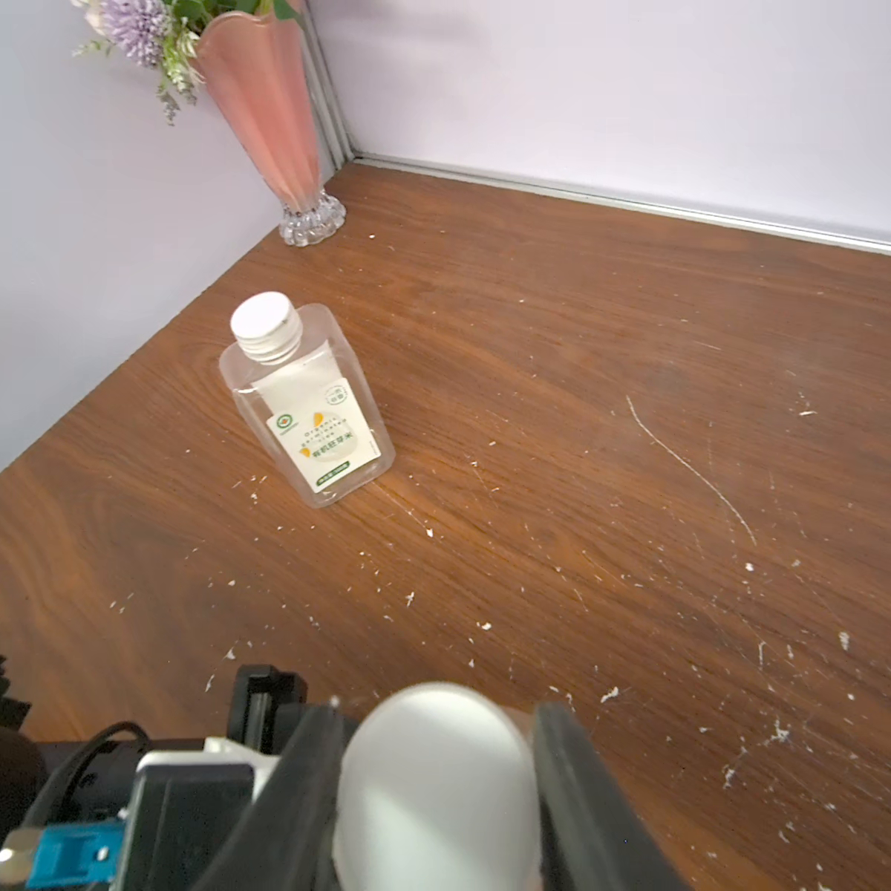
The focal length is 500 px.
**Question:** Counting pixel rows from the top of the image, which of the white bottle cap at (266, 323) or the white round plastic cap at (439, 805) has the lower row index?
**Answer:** the white bottle cap

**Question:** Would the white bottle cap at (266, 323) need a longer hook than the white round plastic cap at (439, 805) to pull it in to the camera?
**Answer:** yes

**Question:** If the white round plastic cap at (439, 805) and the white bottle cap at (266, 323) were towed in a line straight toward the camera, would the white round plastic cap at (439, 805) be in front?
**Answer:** yes

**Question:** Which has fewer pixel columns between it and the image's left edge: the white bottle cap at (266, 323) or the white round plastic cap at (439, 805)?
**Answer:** the white bottle cap

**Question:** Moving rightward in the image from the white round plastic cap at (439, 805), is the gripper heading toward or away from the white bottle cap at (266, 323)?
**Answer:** away from

